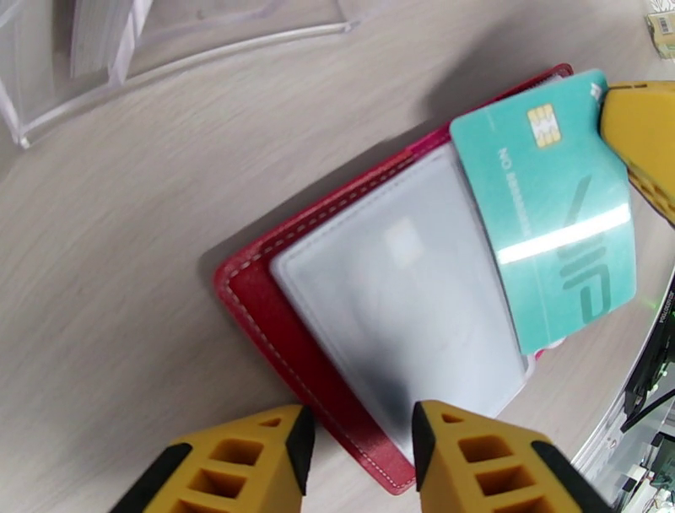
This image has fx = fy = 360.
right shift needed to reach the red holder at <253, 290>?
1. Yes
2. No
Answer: 2
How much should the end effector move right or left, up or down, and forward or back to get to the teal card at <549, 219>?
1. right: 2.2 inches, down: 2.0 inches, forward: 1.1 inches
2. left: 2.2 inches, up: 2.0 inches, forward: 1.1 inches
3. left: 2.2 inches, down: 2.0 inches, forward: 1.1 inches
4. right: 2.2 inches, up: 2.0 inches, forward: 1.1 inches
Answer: 4
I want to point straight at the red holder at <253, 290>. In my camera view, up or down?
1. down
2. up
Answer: 2
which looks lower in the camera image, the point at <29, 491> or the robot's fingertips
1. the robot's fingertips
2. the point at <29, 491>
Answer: 2
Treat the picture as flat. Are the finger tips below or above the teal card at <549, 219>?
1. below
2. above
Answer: 1
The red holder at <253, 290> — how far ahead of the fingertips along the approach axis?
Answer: 0.3 inches
